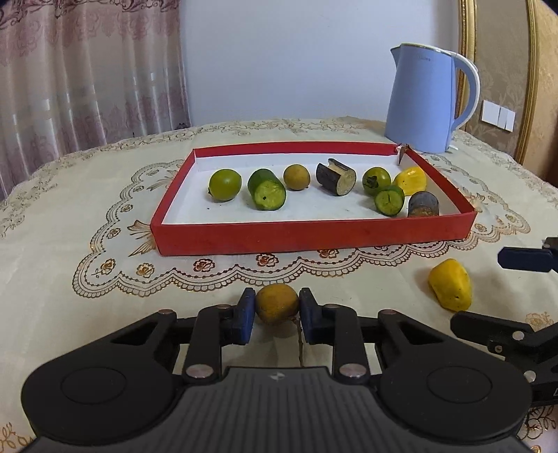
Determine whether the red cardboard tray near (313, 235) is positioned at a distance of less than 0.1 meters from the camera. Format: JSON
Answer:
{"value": false}
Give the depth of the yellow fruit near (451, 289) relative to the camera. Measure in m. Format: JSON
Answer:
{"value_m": 0.159}
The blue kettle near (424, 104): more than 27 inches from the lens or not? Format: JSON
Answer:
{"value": false}
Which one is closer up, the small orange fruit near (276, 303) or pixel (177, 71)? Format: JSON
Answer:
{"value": "small orange fruit near (276, 303)"}
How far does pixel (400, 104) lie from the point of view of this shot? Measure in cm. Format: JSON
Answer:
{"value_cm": 45.2}
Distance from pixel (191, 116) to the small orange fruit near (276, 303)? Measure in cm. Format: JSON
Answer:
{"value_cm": 134.3}
